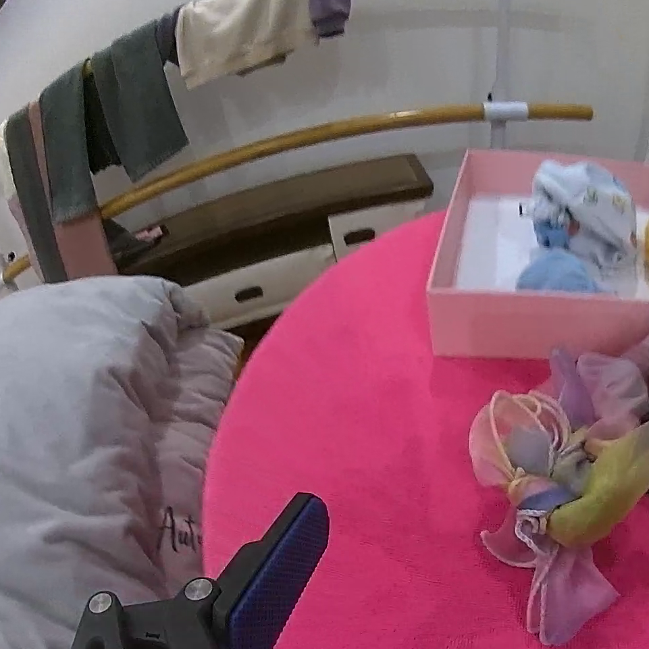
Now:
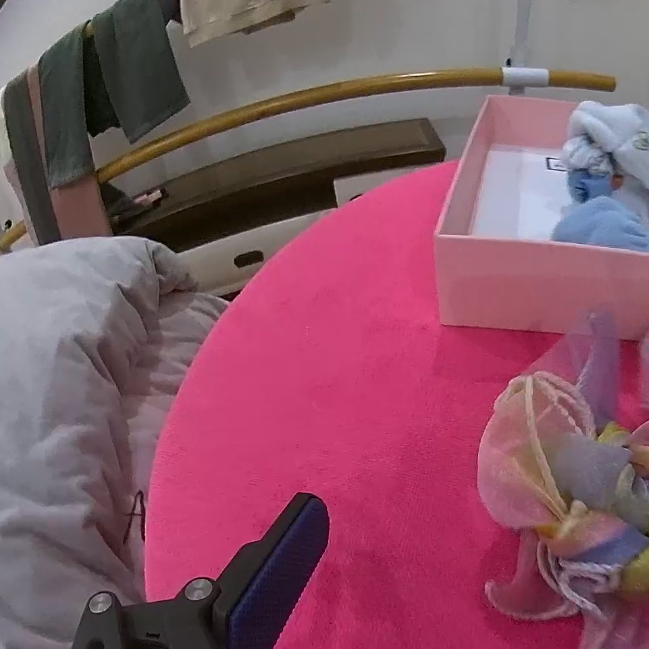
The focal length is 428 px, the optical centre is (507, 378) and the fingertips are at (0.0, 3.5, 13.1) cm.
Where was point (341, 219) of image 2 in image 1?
[349, 268]
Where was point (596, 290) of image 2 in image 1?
[550, 325]
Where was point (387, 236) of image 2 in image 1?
[388, 282]
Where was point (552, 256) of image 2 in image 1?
[515, 302]
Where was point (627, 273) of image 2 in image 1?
[572, 311]
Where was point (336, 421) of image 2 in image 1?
[359, 429]
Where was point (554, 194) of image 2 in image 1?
[524, 239]
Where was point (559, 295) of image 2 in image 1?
[519, 330]
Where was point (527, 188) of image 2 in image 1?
[502, 234]
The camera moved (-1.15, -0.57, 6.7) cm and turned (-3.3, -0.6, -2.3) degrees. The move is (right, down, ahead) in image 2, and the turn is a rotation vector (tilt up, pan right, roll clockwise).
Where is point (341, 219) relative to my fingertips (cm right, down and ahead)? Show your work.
Match in image 1: (349, 268)
Lens distortion: too large to triangulate
Depth ≈ 28.7 cm
Right of the camera ≈ -12.5 cm
Down from the camera ≈ -11.9 cm
From the fingertips = (right, down, depth) − fingertips = (-12.5, -11.9, 28.7) − (0.0, 3.5, 13.1) = (-12.5, -15.4, 15.6) cm
Between the fingers? no
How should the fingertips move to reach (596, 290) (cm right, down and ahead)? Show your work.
Match in image 1: (550, 325)
Lens distortion: too large to triangulate
Depth ≈ 18.9 cm
Right of the camera = (x − centre x) × depth ÷ focal length = (596 − 507) × 18.9 ÷ 428 = 3.9 cm
Down from the camera = (y − centre y) × depth ÷ focal length = (290 − 378) × 18.9 ÷ 428 = -3.9 cm
From the fingertips = (right, down, depth) − fingertips = (3.9, -3.9, 18.9) − (0.0, 3.5, 13.1) = (3.9, -7.4, 5.8) cm
Between the fingers? no
